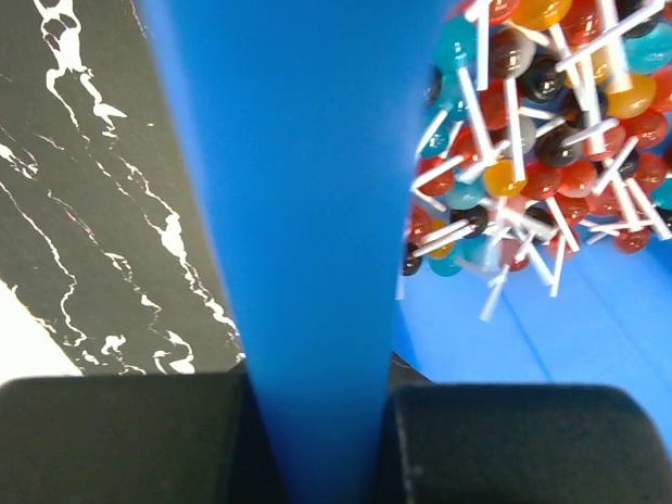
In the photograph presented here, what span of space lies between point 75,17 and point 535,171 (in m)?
0.192

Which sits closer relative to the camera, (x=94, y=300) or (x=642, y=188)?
(x=642, y=188)

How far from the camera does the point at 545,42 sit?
0.139 metres

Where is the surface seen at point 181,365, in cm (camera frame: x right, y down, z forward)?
(-10.6, 7.8, 29.1)

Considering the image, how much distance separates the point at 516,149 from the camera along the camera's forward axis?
0.492 ft

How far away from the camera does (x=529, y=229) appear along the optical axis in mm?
169

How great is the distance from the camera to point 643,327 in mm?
165

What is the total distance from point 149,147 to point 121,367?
16.9cm

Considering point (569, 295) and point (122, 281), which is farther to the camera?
point (122, 281)

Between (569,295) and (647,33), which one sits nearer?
(647,33)

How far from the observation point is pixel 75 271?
24.2 cm

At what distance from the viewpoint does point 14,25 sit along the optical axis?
17.0 cm

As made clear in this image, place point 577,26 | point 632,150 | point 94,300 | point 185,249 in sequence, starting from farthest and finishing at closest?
point 94,300, point 185,249, point 632,150, point 577,26

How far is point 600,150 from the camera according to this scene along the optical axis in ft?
0.499

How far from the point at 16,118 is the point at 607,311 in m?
0.270

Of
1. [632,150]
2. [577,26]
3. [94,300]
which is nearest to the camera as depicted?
[577,26]

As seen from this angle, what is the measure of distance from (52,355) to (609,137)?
33.8 centimetres

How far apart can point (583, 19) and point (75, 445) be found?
0.559ft

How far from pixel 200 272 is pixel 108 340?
91mm

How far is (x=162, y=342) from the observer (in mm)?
277

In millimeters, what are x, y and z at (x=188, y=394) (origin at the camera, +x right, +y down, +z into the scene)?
(-12, 11, 34)

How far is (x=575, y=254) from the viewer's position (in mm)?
181

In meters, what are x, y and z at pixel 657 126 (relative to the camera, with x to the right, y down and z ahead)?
(0.116, -0.045, 0.151)
